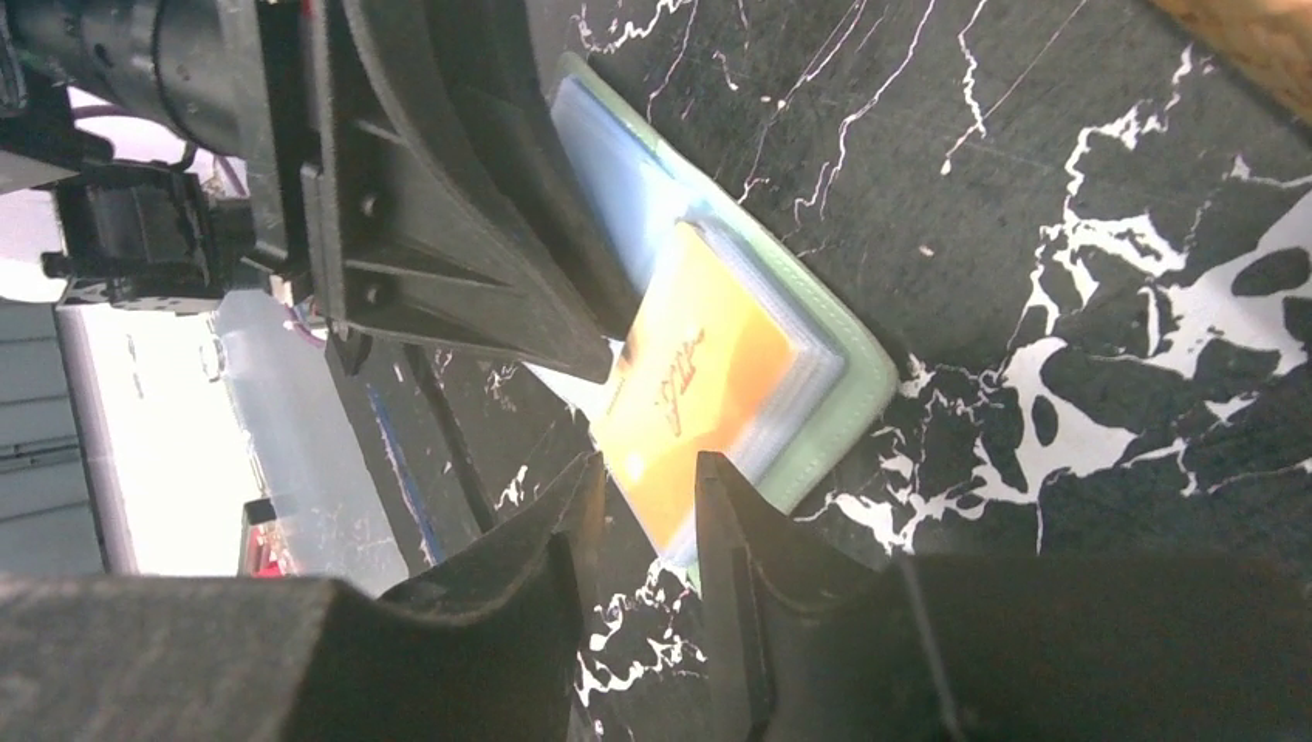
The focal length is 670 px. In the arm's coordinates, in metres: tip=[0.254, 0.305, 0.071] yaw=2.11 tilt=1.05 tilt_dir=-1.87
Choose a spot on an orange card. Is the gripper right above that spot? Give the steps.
Orange card: pixel (703, 364)
Where the gripper would land: (745, 427)
Error right in the image ≈ -0.015 m
Error up in the image ≈ 0.015 m
Image right, in the arm's axes = (cos(yaw), sin(yaw)) = (cos(2.11), sin(2.11)) = (-0.513, 0.858)
Image up, in the arm's axes = (-sin(yaw), cos(yaw)) = (-0.858, -0.513)
Move = error right × image right + error up × image up = -0.015 × (-0.513, 0.858) + 0.015 × (-0.858, -0.513) = (-0.005, -0.021) m
Goal = tip + move = (0.254, 0.305) + (-0.005, -0.021) = (0.249, 0.284) m
Length of the move = √((-0.005)² + (-0.021)²) = 0.022 m
Lined up (within 0.02 m)? 0.022 ≥ 0.02, so no
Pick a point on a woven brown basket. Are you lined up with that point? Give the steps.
Woven brown basket: pixel (1269, 50)
Where the gripper would land: (745, 427)
Error right in the image ≈ 0.095 m
Error up in the image ≈ 0.073 m
Image right, in the arm's axes = (cos(yaw), sin(yaw)) = (cos(2.11), sin(2.11)) = (-0.513, 0.858)
Image up, in the arm's axes = (-sin(yaw), cos(yaw)) = (-0.858, -0.513)
Move = error right × image right + error up × image up = 0.095 × (-0.513, 0.858) + 0.073 × (-0.858, -0.513) = (-0.111, 0.044) m
Goal = tip + move = (0.254, 0.305) + (-0.111, 0.044) = (0.143, 0.349) m
Length of the move = √((-0.111)² + 0.044²) = 0.119 m
Lined up (within 0.02 m)? 0.119 ≥ 0.02, so no
